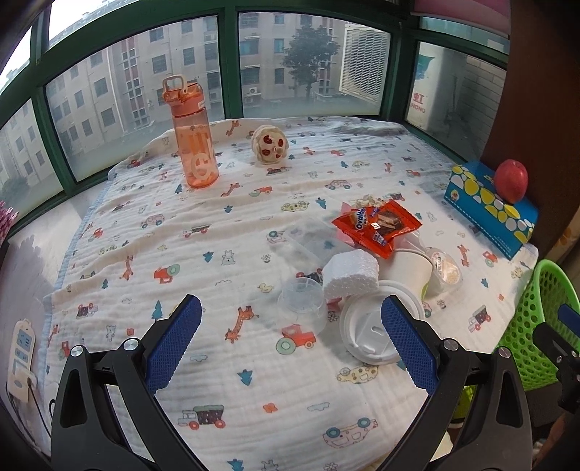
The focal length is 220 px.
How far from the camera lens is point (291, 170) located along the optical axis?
18.86 inches

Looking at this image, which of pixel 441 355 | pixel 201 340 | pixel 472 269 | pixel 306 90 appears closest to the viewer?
pixel 441 355

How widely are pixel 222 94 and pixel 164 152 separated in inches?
9.37

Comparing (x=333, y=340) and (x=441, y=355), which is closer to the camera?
(x=441, y=355)

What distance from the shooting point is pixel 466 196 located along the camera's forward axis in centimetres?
35.9

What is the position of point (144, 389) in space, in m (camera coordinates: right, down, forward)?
(-0.044, 0.046, 0.044)

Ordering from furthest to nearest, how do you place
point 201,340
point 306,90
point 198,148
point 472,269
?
point 306,90 → point 198,148 → point 472,269 → point 201,340

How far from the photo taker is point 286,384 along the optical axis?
0.644 feet

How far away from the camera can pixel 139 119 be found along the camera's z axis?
0.48 m

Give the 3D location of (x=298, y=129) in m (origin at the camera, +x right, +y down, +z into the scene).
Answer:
(0.021, -0.325, 0.644)

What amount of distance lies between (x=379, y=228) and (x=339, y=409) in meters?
0.22

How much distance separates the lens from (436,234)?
0.35 metres

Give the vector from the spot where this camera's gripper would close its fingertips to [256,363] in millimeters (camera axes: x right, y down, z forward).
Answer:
(-38, 106, 82)

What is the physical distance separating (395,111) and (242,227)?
2.627 feet

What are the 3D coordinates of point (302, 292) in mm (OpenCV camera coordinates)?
(14, 74, 277)

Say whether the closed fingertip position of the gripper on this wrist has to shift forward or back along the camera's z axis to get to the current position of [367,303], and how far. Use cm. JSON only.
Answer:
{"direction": "forward", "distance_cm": 8.0}

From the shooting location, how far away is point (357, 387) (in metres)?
0.19

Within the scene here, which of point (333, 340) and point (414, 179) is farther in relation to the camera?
point (414, 179)

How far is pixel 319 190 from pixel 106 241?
0.44 m

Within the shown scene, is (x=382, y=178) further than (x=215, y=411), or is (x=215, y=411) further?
(x=382, y=178)

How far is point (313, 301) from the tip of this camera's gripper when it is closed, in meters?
0.15

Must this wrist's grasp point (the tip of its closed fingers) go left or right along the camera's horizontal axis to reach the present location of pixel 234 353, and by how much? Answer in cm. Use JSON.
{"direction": "left", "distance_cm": 6.4}

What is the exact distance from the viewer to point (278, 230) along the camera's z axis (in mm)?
353

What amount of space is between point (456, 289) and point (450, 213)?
19.8 cm

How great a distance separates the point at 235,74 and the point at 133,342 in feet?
2.17

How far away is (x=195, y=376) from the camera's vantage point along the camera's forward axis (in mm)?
195

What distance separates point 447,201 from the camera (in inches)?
16.49
